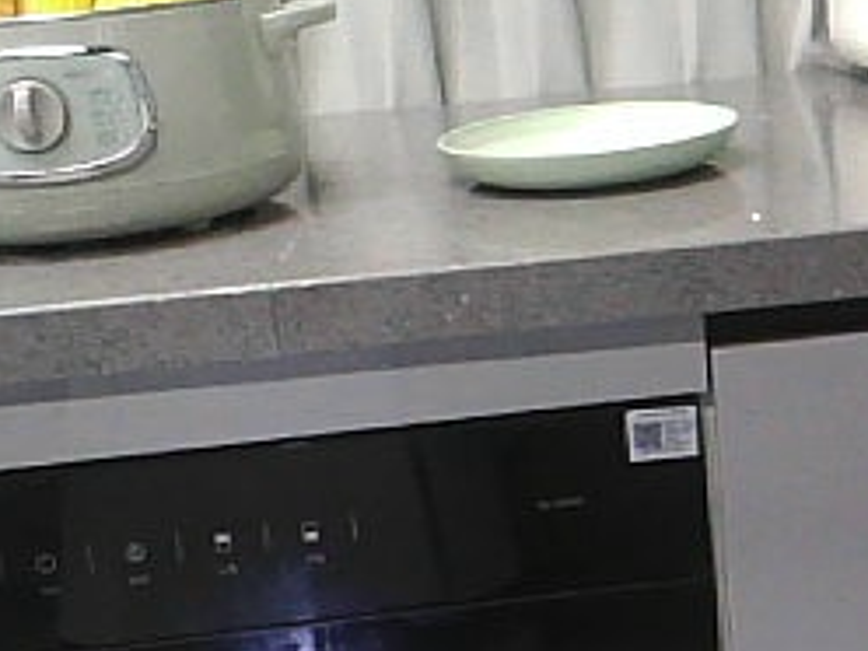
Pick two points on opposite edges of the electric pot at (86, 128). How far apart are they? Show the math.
True size: about 12.4 cm
Edges: (77, 15), (96, 235)
Size in pixels = sqrt((96 - 77)^2 + (235 - 15)^2) = 221 px
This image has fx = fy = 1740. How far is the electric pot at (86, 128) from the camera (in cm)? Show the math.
Depth = focal length * true size / size in pixels = 1740 * 12.4 / 221 = 97.6 cm
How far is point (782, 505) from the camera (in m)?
0.996
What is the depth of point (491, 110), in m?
1.480
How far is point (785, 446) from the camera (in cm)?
98.5
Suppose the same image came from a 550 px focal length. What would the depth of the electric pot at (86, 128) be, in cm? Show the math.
Depth = focal length * true size / size in pixels = 550 * 12.4 / 221 = 30.9 cm
